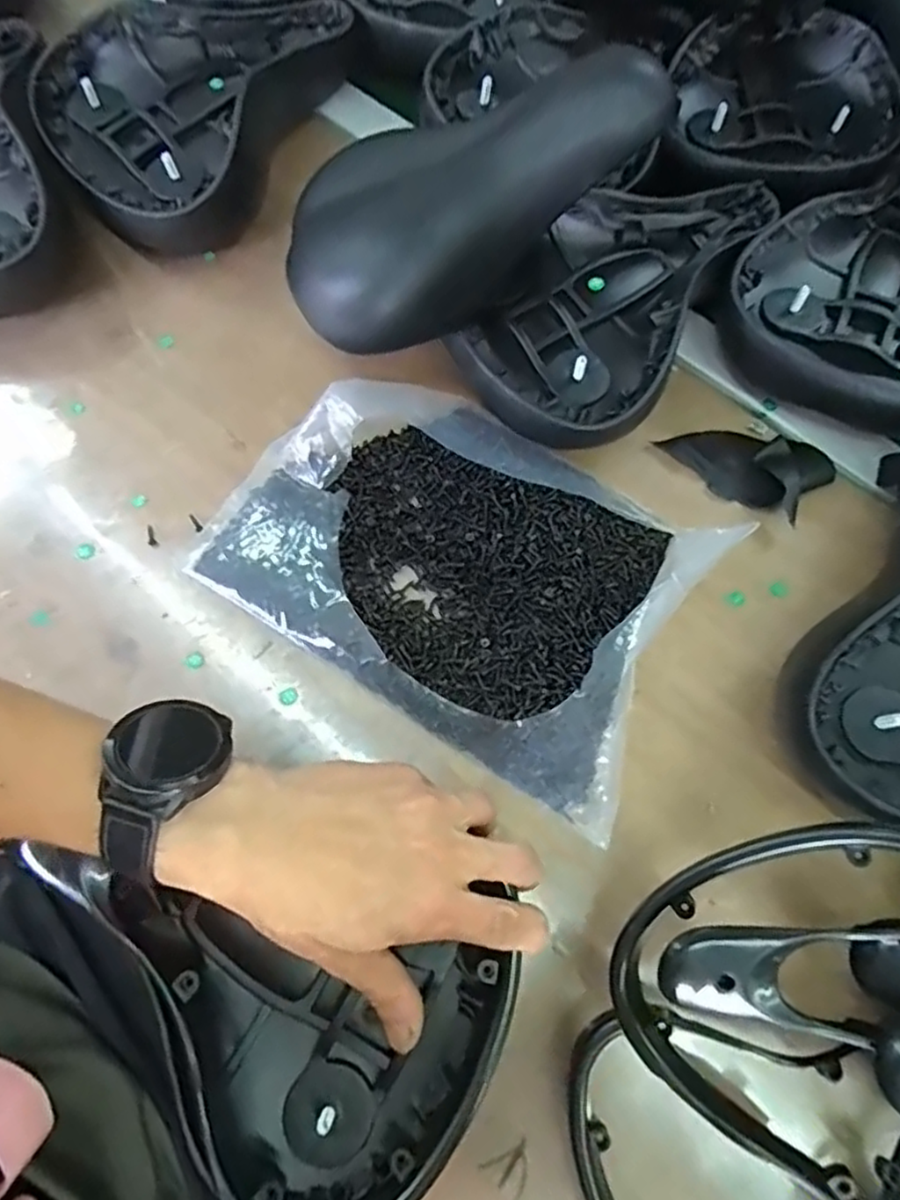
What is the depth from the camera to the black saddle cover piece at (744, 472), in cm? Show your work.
Edge pixels: (652, 443), (835, 477)
Actual size across the view ≈ 12.4 cm
Size in the image = √((835 − 652)² + (477 − 443)²) = 186 px
Focal length ≈ 690 px
Distance = focal length × actual size ÷ size in the image = 690 × 12.4 ÷ 186 = 46.0 cm
